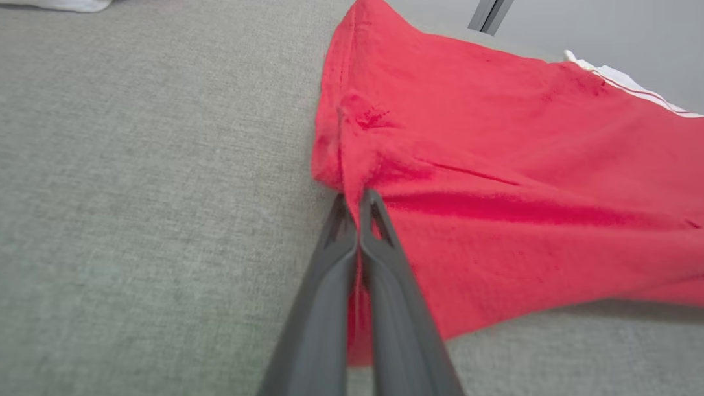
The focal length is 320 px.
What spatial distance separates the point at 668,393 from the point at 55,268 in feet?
0.800

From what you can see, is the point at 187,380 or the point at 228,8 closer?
the point at 187,380

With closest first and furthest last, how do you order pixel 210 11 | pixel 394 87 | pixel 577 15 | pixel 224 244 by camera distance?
pixel 224 244, pixel 394 87, pixel 210 11, pixel 577 15

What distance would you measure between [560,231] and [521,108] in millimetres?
109

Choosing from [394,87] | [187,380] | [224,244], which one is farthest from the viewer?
[394,87]

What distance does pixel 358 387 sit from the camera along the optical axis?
107 mm

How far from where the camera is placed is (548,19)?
1.983 ft

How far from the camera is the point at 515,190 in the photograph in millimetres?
147

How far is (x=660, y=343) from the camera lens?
0.454ft

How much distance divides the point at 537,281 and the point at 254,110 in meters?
0.160

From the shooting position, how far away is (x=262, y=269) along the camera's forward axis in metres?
0.122

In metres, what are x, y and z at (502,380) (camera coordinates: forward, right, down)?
(0.117, 0.056, 0.068)

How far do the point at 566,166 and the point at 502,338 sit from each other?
4.52 inches

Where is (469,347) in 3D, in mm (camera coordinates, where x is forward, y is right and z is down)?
(122, 45, 57)

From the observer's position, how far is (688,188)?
19.7cm

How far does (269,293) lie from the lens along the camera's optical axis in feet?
0.387

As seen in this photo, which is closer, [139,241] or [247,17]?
[139,241]

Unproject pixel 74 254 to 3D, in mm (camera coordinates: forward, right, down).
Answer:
(112, -97, 20)

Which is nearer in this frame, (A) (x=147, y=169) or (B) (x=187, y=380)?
(B) (x=187, y=380)

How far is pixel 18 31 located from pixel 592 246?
335 millimetres

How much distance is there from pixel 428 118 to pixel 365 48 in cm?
7.1

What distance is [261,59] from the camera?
199 mm

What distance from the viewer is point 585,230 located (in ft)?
0.490
